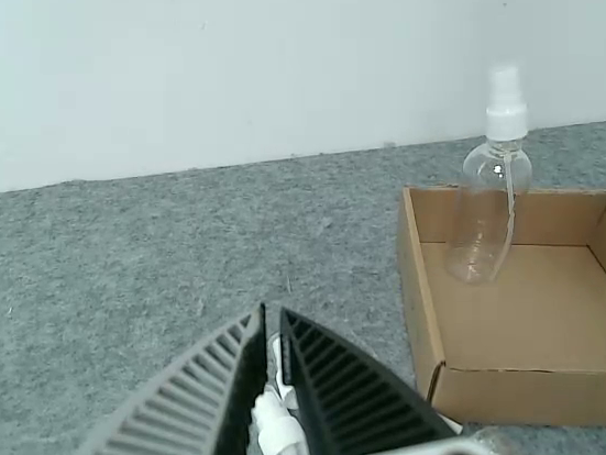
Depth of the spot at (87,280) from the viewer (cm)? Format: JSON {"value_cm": 36.1}
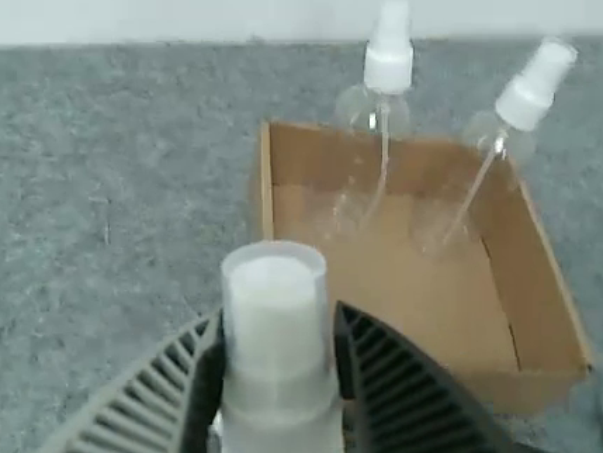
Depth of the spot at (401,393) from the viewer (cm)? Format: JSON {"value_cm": 9.8}
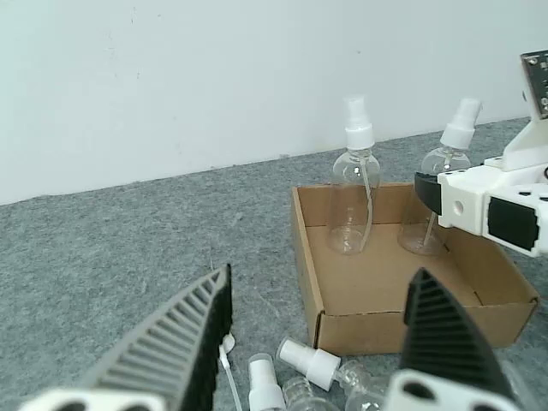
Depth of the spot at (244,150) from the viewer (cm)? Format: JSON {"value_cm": 51.4}
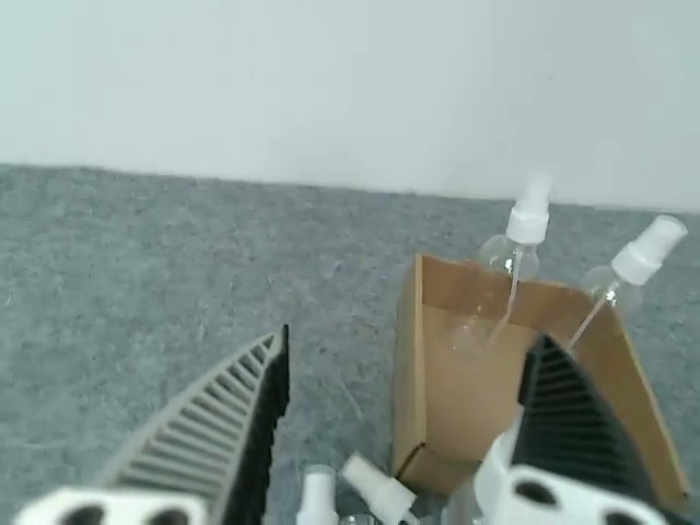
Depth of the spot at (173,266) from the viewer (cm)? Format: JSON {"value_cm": 38.1}
